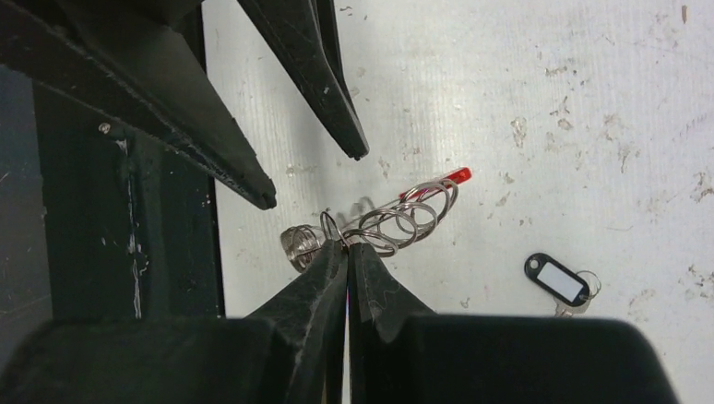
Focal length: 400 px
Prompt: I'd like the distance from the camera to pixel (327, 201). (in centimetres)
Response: 29.6 centimetres, roughly.

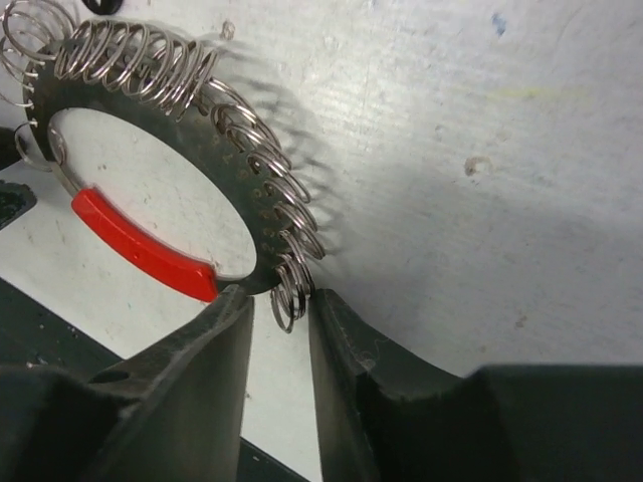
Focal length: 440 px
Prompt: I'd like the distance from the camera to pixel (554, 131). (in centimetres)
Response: 9.7 centimetres, roughly.

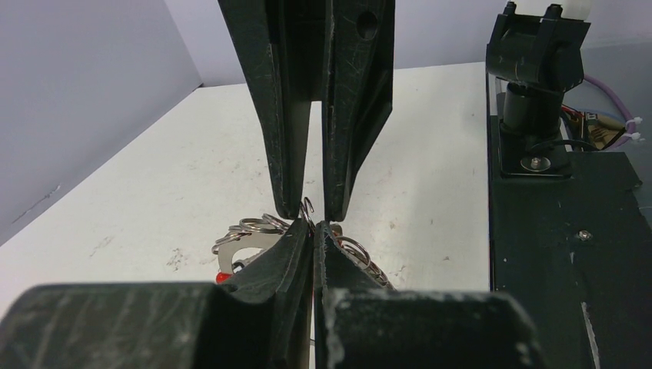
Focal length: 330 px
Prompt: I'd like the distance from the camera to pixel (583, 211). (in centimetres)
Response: 32.6 centimetres, roughly.

